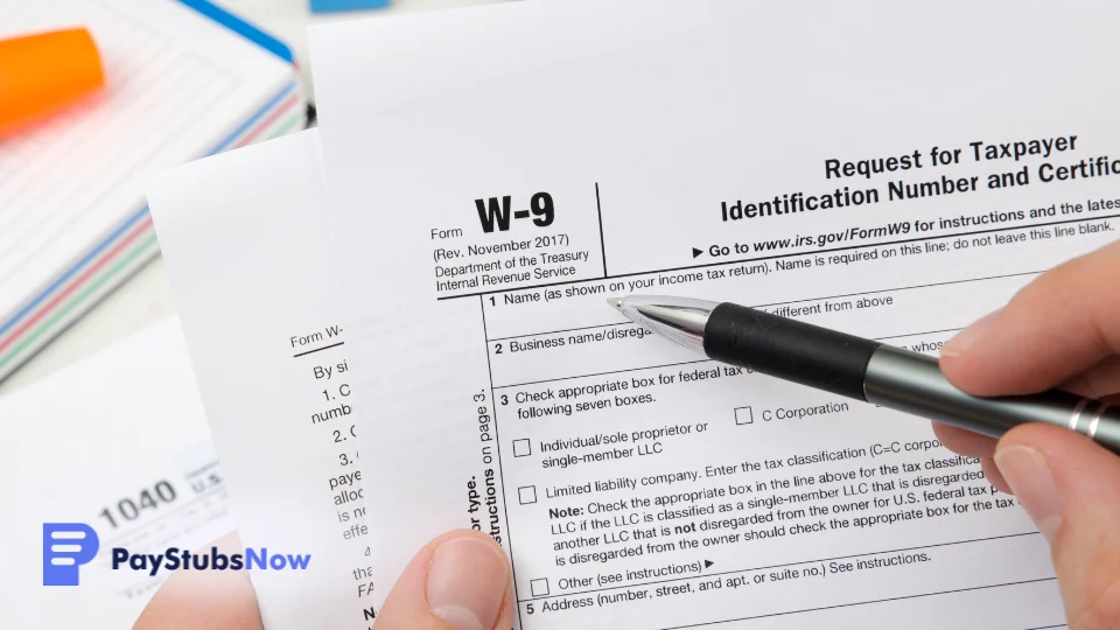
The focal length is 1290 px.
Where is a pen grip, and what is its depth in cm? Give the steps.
Pixel: (788, 349)
Endpoints: (704, 328), (865, 370)
Size in pixels = √((865 − 704)² + (370 − 328)²) = 166 px
Actual size ≈ 3.1 cm
Distance from the camera = focal length × actual size ÷ size in pixels = 1290 × 3.1 ÷ 166 = 24.1 cm
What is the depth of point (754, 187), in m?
0.260
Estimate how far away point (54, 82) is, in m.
0.326
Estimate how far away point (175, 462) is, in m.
0.315
